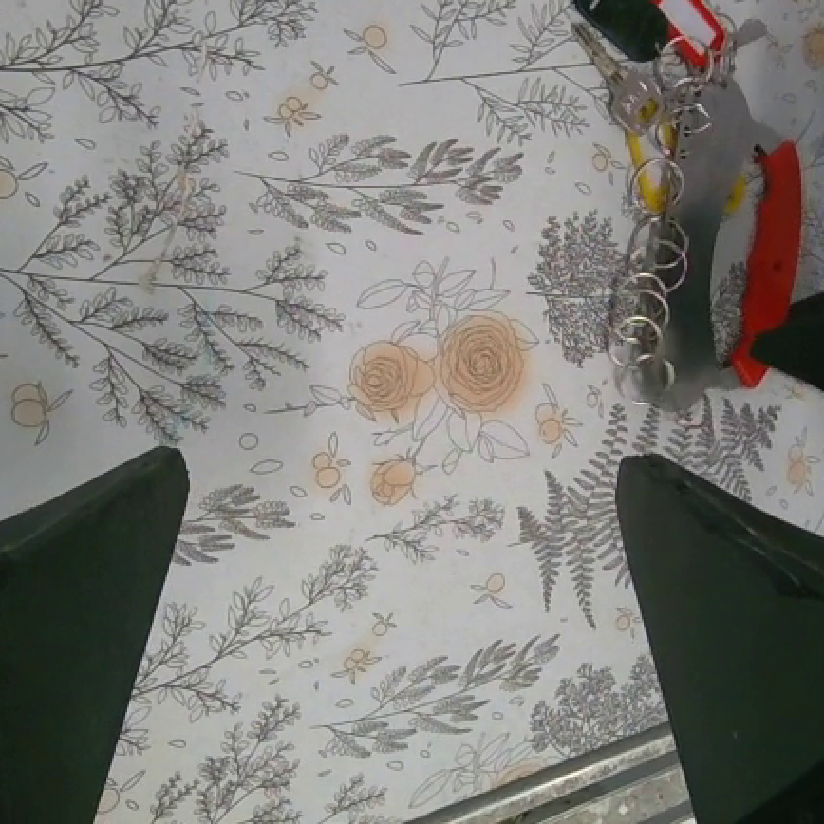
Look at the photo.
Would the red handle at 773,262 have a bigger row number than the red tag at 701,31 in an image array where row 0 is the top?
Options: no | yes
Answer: yes
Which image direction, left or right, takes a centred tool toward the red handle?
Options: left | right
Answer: right
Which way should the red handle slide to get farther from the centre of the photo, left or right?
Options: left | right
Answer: right
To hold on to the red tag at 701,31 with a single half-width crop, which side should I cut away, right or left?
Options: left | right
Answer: left
